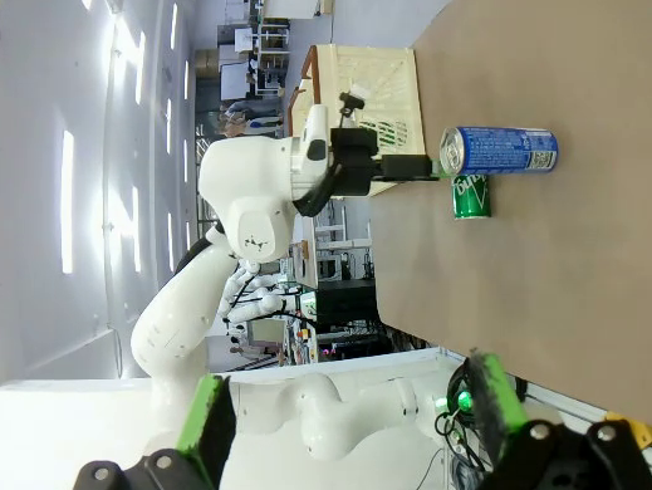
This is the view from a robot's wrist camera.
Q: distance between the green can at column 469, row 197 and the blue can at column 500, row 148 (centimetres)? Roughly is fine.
17 centimetres

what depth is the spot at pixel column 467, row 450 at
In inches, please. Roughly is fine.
36 inches

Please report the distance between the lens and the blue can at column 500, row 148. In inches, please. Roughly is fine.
18 inches

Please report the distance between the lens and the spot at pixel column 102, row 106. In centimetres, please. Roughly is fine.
365 centimetres

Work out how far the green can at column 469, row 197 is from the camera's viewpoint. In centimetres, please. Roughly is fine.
61 centimetres

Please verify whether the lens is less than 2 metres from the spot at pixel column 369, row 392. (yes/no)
yes

